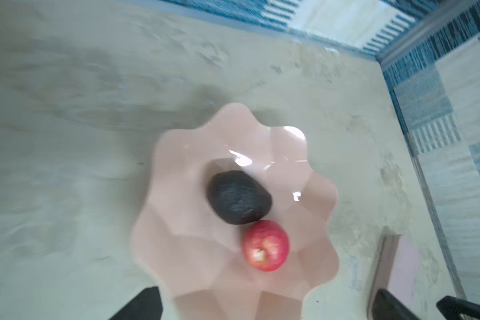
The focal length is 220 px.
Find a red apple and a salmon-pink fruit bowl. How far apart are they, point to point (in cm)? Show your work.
Red apple: pixel (265, 241), depth: about 26.1 cm
Salmon-pink fruit bowl: pixel (227, 298), depth: about 24.8 cm
Offset in the image plane: about 6.9 cm
Depth offset = 26.1 - 24.8 = 1.3 cm
Distance = sqrt(offset in the image plane^2 + depth offset^2) = sqrt(6.9^2 + 1.3^2) = 7.0 cm
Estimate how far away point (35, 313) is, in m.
0.198
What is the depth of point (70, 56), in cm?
26.3
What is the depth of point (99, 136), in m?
0.256
